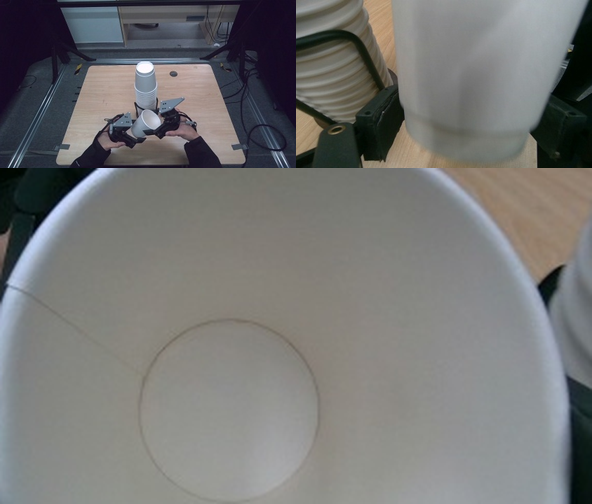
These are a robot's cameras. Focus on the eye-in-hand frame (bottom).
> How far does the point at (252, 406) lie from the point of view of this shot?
12.1 cm
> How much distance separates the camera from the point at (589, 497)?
7.1 cm
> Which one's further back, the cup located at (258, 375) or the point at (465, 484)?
the cup located at (258, 375)
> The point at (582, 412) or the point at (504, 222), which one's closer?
the point at (582, 412)
